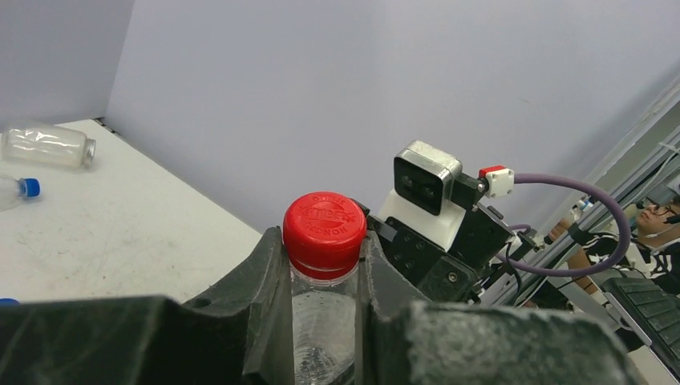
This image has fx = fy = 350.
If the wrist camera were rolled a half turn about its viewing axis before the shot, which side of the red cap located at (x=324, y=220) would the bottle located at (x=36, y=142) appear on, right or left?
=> right
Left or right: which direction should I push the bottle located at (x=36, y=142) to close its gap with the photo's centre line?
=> right
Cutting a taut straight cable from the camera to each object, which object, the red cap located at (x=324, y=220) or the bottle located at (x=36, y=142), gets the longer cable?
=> the bottle
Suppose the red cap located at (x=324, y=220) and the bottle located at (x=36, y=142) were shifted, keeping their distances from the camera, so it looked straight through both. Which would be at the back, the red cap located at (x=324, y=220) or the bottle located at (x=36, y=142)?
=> the bottle
